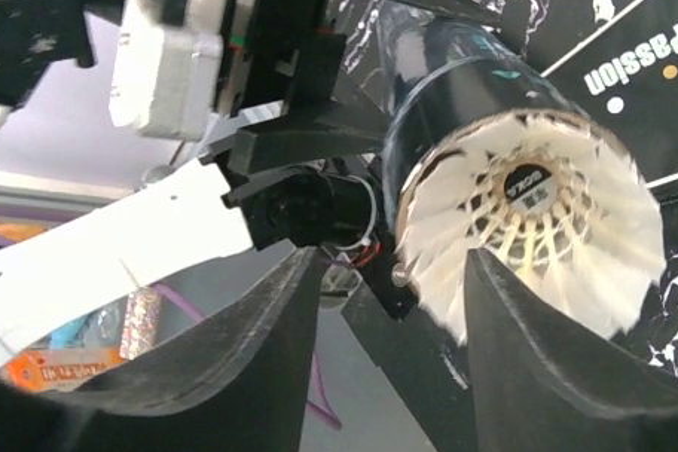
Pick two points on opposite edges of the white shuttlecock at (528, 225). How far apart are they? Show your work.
Physical span ≈ 7.2 cm
Endpoints: (397, 230), (660, 222)
Span in pixels = √((660 − 397)² + (230 − 222)²) = 263 px
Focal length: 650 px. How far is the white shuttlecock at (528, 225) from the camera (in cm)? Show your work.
Distance from the camera = focal length × physical span / span in pixels = 650 × 7.2 / 263 = 17.8 cm
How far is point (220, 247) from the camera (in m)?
0.464
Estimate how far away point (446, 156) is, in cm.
17.6
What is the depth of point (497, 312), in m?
0.103
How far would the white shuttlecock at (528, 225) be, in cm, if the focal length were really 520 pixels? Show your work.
Distance from the camera = focal length × physical span / span in pixels = 520 × 7.2 / 263 = 14.2 cm
